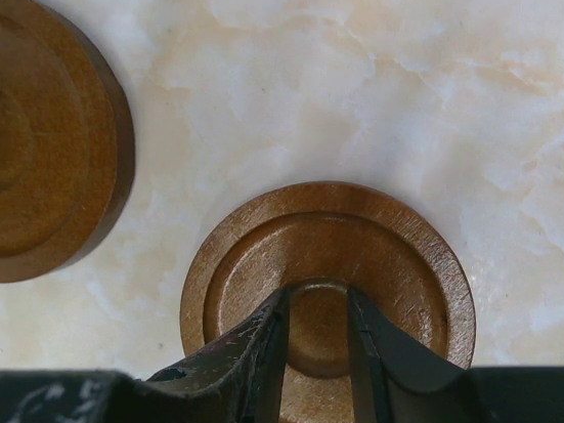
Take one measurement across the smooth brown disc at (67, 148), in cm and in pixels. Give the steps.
True size ≈ 8.7 cm
Edge pixels: (67, 20), (67, 262)
Size in pixels = 262 - 20 = 242 px
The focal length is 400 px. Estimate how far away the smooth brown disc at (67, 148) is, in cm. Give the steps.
Depth = focal length * true size / size in pixels = 400 * 8.7 / 242 = 14.4 cm
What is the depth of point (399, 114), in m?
0.142
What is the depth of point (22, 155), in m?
0.149
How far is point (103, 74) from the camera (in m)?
0.142
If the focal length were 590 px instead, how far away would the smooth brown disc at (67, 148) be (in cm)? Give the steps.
Depth = focal length * true size / size in pixels = 590 * 8.7 / 242 = 21.2 cm
